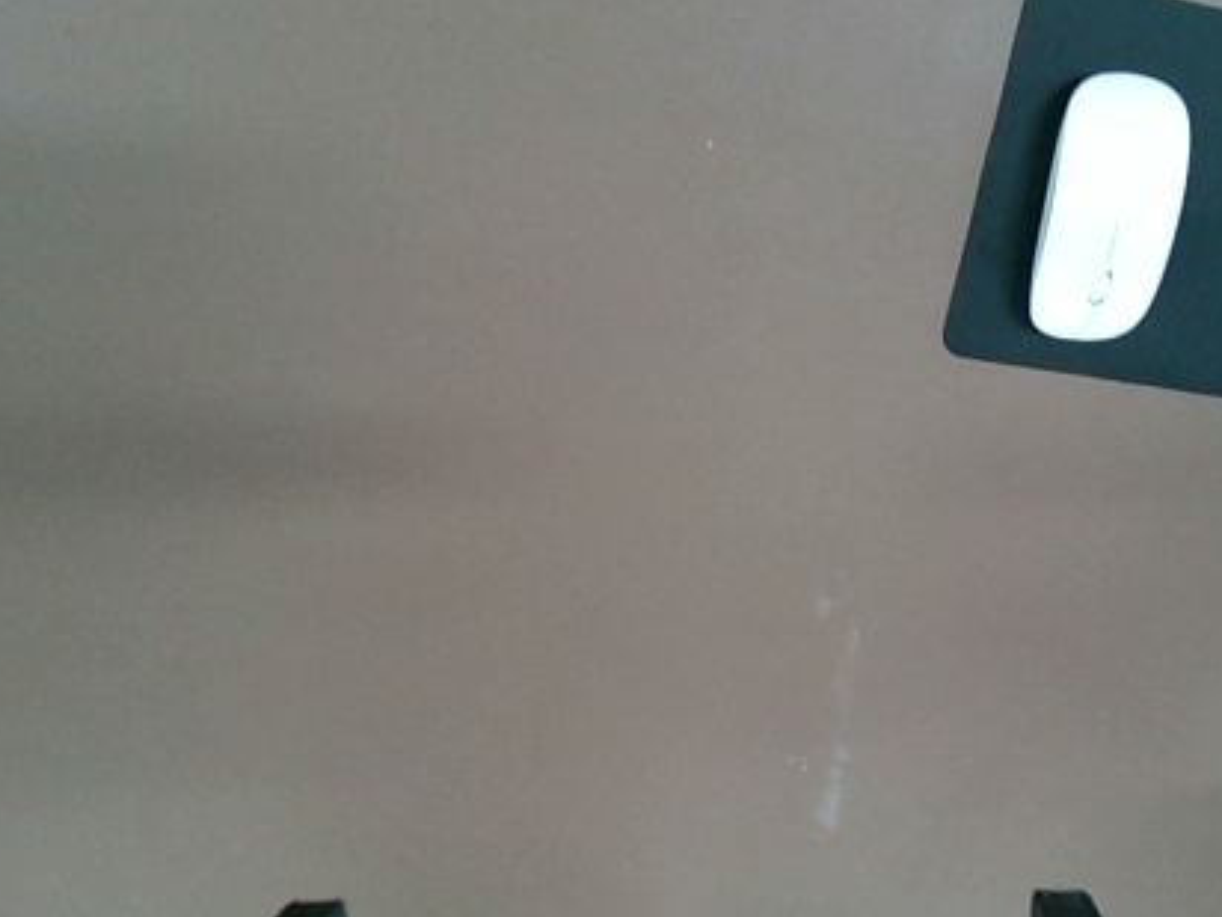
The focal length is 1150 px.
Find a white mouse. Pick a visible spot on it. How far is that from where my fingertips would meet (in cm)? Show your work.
Where the fingertips would meet: pixel (696, 916), depth ≈ 16.4 cm
White mouse: pixel (1119, 173), depth ≈ 47.3 cm
Forward = object depth - fingertip depth = 47.3 - 16.4 = 30.9 cm
Right of the fingertips ≈ 15.5 cm
Down from the fingertips ≈ -18.9 cm
Total distance = √(forward² + right² + down²) = √(30.9² + 15.5² + (-18.9)²) = 39.4 cm
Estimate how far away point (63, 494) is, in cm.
47.2
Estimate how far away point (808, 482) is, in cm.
52.7
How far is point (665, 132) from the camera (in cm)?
45.9
